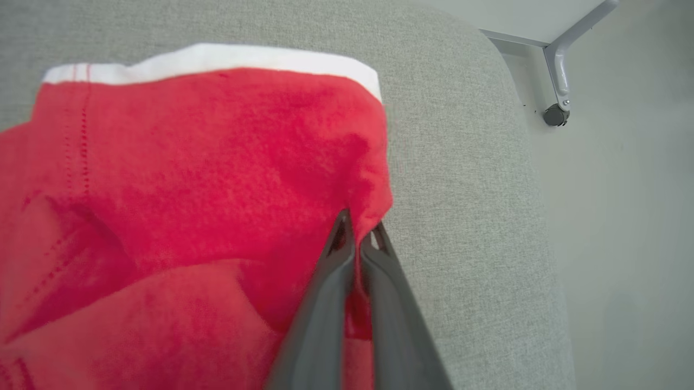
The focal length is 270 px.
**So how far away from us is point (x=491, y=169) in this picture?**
I'd say 19 cm.

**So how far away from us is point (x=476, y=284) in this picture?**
I'd say 17 cm.

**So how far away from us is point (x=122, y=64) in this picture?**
I'd say 13 cm.

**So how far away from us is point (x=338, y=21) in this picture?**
I'd say 18 cm.

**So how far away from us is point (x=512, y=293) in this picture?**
I'd say 17 cm.

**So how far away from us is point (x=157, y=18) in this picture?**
I'd say 15 cm.

